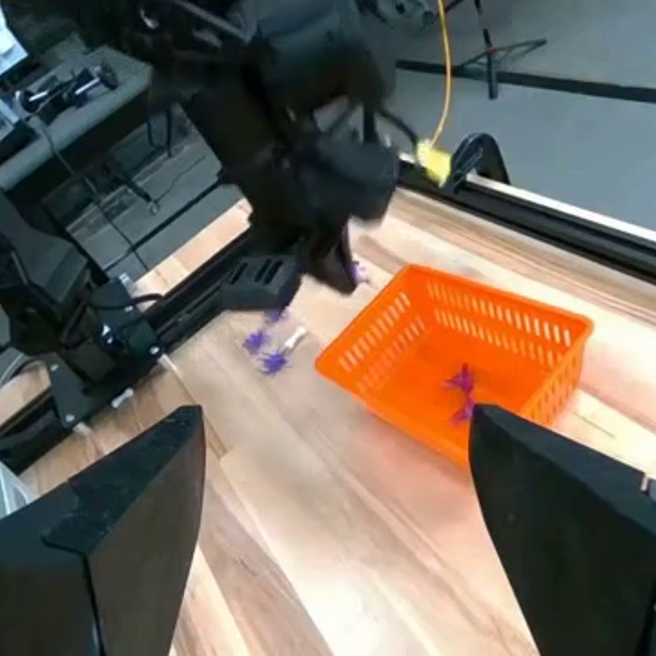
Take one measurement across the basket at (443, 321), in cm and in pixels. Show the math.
Physical size ≈ 15.0 cm
Edges: (370, 303), (559, 411)
Size in pixels = √((559 - 370)² + (411 - 303)²) = 218 px
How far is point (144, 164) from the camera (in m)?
3.524
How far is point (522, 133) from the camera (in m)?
2.041
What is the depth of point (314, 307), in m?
0.563
